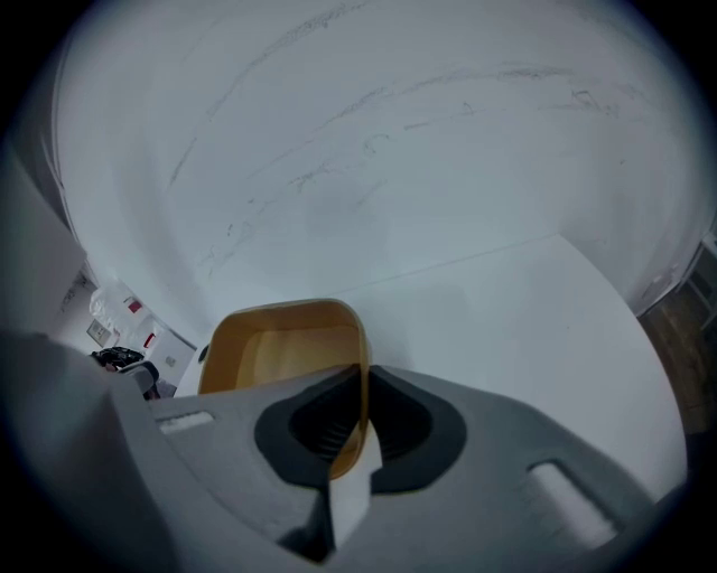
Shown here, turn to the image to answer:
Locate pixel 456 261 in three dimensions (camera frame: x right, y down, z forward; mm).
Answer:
(134, -32, 215)

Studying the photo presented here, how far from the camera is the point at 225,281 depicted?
0.301 m

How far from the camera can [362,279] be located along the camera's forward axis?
0.255m

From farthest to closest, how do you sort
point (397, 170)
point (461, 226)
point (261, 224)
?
point (261, 224) → point (461, 226) → point (397, 170)

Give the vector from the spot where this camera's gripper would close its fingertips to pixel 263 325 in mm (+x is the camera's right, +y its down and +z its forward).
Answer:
(-90, -12, 49)

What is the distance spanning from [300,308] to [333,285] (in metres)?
0.130

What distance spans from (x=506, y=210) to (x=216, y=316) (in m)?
0.691

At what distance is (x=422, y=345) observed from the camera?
0.164 meters

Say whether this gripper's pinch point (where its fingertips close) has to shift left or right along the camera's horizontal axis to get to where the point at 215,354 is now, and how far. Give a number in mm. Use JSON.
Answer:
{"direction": "left", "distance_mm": 145}

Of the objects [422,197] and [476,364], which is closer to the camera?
[476,364]

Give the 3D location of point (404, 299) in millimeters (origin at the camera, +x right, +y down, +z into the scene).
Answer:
(58, 19, 213)

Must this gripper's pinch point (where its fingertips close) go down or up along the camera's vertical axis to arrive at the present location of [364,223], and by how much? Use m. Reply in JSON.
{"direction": "up", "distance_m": 0.127}

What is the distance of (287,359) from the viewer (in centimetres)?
14.8

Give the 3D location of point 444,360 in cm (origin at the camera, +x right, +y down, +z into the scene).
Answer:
(8.0, 7.3, 14.4)

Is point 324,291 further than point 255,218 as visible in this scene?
Yes

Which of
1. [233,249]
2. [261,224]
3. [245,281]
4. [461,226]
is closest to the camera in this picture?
[461,226]

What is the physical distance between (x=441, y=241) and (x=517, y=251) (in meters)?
0.111

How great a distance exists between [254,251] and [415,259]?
24.3 cm

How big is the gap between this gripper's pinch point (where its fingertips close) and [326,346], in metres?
0.046

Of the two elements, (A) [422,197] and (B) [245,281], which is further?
(B) [245,281]

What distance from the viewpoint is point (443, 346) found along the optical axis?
0.154 meters

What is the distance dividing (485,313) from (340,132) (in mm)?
237

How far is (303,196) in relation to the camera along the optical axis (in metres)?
0.180

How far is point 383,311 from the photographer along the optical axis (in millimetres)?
215

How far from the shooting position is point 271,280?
11.04 inches

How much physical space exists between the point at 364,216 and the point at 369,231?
0.019 metres

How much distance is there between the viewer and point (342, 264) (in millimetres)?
241
